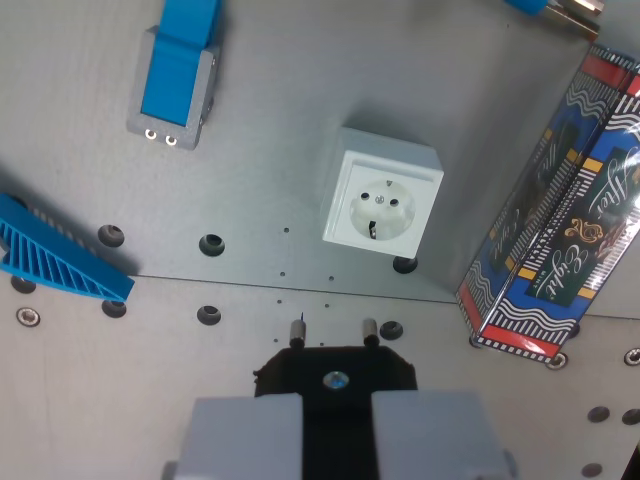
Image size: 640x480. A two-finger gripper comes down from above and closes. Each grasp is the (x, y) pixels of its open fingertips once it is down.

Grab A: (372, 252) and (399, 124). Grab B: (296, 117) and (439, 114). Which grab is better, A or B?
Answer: A

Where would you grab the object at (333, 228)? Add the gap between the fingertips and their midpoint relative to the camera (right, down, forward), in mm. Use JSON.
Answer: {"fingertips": [[314, 176], [439, 203]], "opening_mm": 85, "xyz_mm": [36, -37, 390]}

